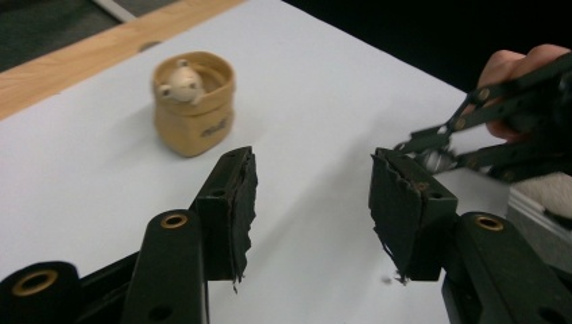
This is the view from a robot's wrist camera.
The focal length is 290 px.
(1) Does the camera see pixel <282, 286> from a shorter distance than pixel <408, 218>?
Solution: no
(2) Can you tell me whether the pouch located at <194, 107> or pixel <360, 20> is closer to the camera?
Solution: the pouch located at <194, 107>
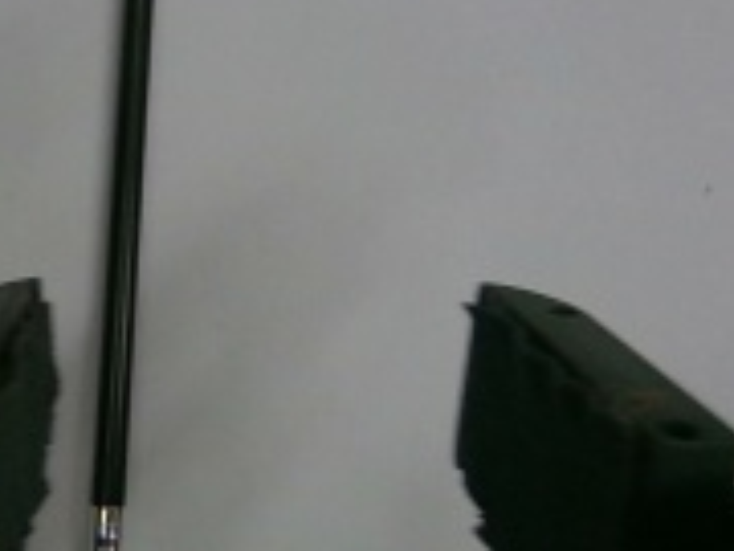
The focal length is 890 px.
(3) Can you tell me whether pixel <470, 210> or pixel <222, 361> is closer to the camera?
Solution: pixel <222, 361>
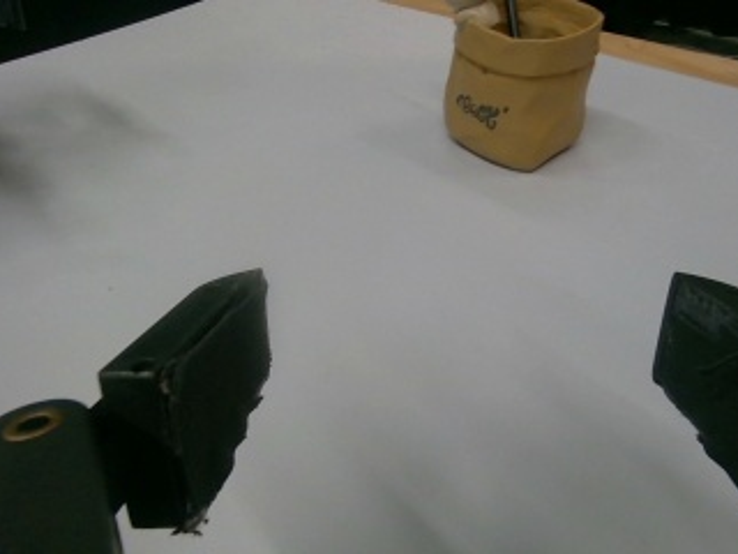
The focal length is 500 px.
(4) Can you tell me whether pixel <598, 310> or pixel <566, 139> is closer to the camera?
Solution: pixel <598, 310>
